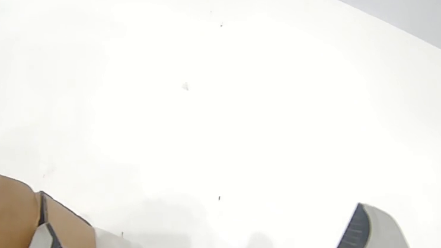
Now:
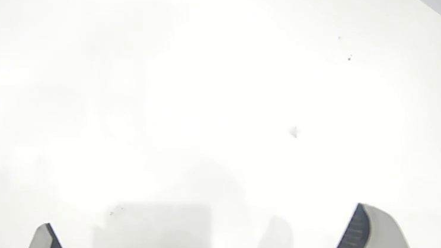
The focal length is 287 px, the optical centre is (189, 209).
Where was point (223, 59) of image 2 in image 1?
[119, 43]
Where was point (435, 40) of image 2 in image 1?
[289, 0]
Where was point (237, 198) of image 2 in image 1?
[147, 144]
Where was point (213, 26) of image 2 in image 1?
[107, 20]
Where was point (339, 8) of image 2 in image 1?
out of view
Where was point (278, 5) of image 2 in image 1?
out of view
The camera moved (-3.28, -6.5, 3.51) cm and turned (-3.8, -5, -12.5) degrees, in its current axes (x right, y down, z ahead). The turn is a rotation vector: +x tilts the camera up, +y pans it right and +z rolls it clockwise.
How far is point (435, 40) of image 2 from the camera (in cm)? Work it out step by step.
In image 1: (289, 0)
Lens distortion: too large to triangulate
Depth by eye ≈ 23.3 cm
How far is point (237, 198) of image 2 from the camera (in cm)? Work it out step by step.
In image 1: (147, 144)
Lens distortion: small
Corrected for the turn = (147, 144) rotated by (3.8, 5, 12.5) degrees = (189, 119)
Shift in y = 119 − 198 = -79 px
Pixels from centre = 119 − 209 = -90 px
Depth = (focal length × move down − pixels from centre × move ahead) / shift = (287 × (-6.5) − (-90) × 3.51) / (-79) = (-1865.5 − (-315.9)) / (-79) = -1549.6 / (-79) = 19.6 cm
